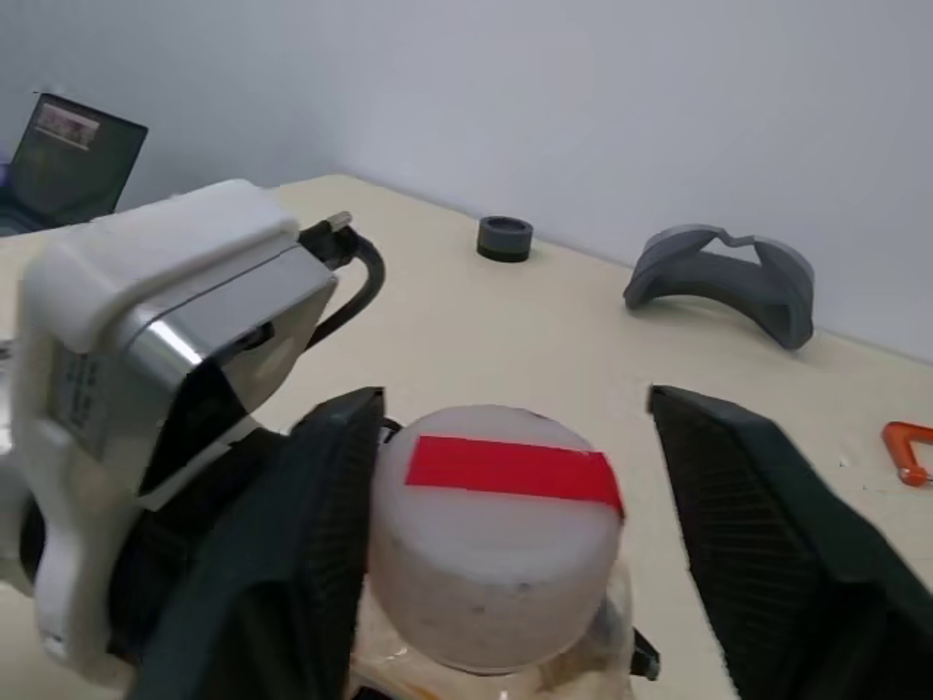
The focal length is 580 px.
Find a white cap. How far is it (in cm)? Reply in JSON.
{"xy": [490, 582], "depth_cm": 8.0}
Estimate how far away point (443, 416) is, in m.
0.106
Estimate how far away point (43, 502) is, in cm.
11.7
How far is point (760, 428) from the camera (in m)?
0.078
